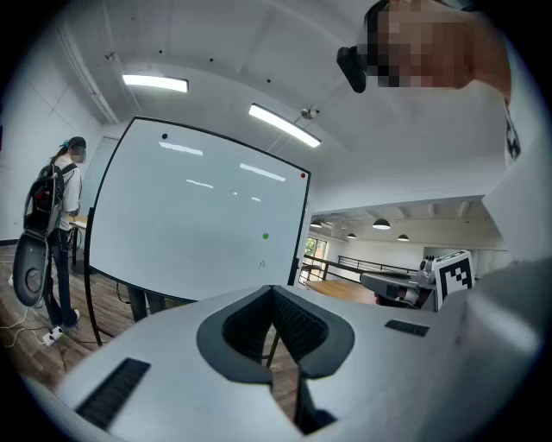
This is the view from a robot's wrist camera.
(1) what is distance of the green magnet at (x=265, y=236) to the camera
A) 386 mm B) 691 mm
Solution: B
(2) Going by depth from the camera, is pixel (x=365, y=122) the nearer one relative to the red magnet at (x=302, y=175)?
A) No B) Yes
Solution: A
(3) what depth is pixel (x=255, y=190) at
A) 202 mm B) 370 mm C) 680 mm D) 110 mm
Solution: C
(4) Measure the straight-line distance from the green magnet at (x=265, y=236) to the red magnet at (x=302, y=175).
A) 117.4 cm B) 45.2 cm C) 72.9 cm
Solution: B
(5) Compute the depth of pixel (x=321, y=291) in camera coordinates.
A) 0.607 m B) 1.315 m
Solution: B
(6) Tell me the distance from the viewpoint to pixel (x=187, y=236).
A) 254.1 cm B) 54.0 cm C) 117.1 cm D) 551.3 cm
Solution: B
